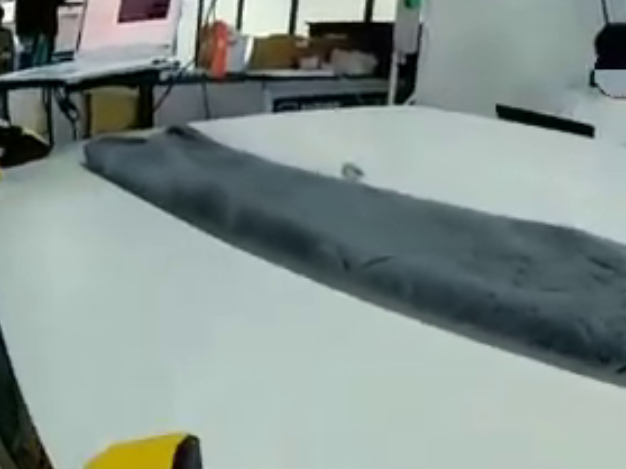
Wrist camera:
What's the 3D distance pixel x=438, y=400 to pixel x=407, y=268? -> 0.131m
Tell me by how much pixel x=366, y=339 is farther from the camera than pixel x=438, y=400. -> 0.058m
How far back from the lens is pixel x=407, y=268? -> 0.339m
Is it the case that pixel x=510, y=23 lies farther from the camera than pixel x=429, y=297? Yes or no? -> yes
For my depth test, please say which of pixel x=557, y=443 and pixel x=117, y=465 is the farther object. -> pixel x=557, y=443
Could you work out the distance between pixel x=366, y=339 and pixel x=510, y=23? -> 2.885m
